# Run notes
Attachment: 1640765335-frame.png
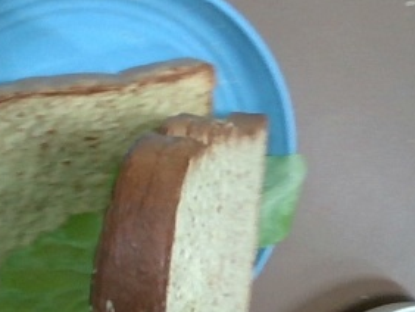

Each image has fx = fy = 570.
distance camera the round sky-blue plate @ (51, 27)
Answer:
220 mm
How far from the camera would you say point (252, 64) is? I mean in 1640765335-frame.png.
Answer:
259 mm
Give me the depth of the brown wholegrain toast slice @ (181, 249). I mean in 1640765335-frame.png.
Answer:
151 mm
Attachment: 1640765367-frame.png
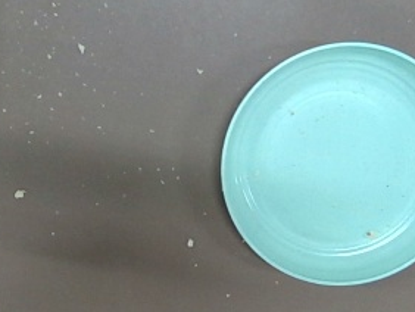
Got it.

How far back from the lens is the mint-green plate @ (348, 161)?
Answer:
483 mm
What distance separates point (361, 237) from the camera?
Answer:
495 mm
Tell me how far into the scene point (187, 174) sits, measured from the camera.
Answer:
481 mm
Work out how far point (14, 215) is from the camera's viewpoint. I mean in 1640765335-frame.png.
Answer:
220 mm
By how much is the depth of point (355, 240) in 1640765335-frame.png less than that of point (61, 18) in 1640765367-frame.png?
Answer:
76 mm
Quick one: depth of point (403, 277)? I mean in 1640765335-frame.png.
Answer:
417 mm
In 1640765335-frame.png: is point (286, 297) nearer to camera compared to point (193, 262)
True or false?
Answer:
false
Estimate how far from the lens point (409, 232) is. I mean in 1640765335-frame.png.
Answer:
402 mm
